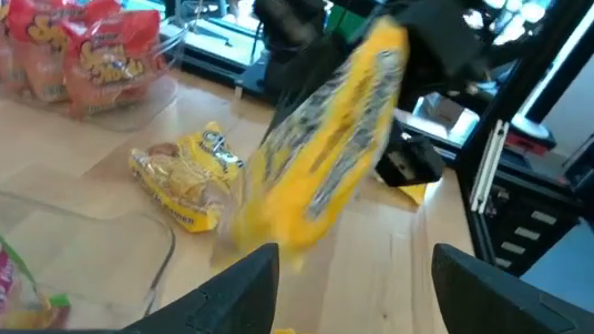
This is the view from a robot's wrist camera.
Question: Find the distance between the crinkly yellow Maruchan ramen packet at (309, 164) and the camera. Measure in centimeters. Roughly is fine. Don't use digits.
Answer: Fifteen centimetres

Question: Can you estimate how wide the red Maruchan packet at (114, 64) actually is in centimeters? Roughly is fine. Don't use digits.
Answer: Eleven centimetres

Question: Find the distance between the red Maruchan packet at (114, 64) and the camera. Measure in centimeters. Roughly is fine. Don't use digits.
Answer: Forty-three centimetres

